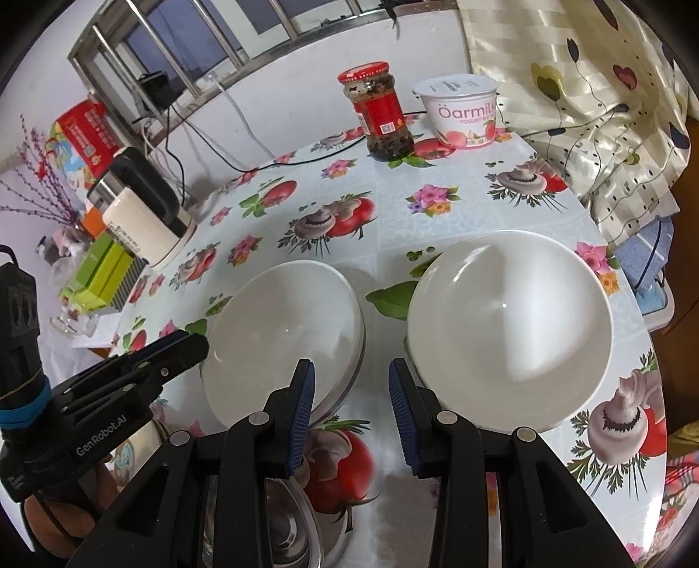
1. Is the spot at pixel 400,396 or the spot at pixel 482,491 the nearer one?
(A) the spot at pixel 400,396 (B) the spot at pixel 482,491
(B)
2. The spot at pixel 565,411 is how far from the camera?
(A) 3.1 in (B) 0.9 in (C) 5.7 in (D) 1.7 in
(A)
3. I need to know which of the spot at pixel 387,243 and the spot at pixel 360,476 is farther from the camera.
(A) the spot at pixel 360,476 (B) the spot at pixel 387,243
(B)
